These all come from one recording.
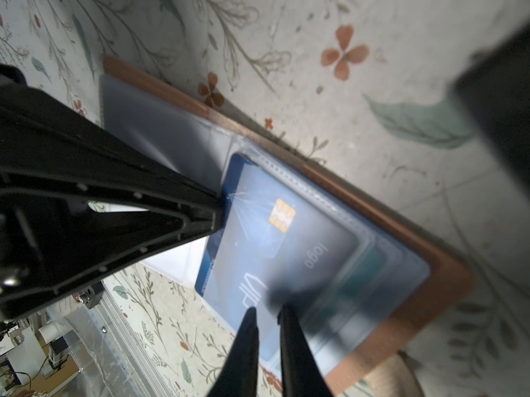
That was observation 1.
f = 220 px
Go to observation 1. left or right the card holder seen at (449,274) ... right
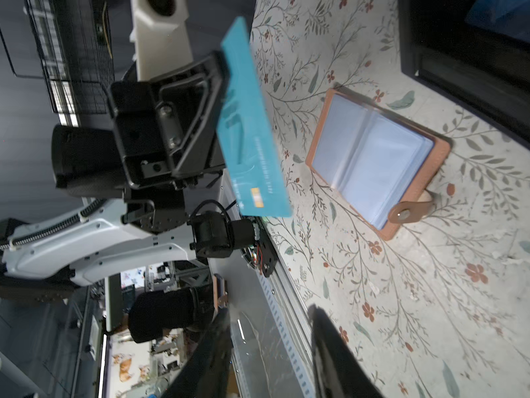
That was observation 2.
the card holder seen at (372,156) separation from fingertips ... 0.198m
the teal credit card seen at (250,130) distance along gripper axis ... 0.051m
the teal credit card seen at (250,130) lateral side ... left
